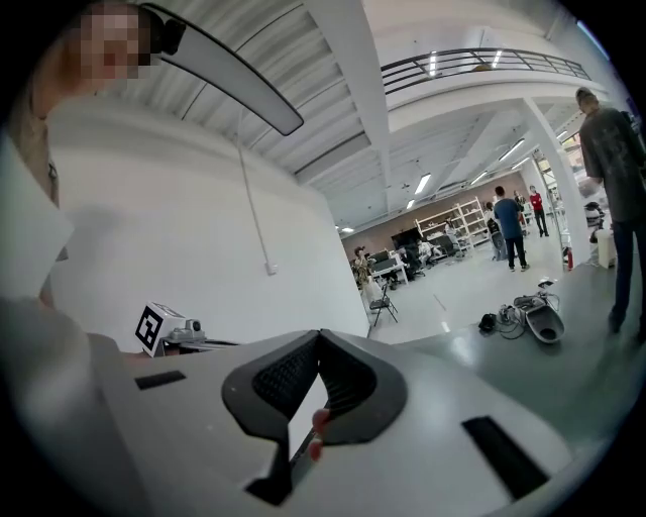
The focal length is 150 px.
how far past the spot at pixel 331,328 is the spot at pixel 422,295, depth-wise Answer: Around 1.78 metres, I think.
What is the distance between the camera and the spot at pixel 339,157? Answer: Somewhere near 1.77 metres.
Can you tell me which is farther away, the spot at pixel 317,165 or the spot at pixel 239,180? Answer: The spot at pixel 317,165 is further.
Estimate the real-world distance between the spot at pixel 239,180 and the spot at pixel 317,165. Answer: About 1.20 metres.
